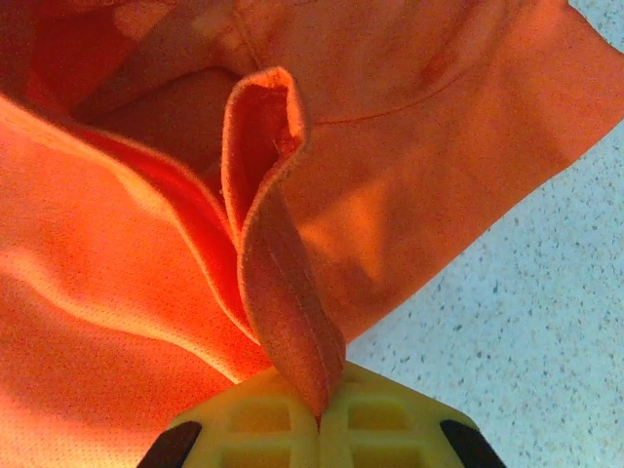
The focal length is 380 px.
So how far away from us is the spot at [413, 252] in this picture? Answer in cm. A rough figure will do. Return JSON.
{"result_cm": 19}
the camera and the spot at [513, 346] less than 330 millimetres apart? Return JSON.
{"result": true}
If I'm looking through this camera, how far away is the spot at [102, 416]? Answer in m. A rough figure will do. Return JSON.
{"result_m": 0.12}
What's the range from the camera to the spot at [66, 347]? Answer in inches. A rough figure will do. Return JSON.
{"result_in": 5}
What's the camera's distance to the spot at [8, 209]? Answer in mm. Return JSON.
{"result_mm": 130}
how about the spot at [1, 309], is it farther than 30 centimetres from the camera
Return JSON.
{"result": false}
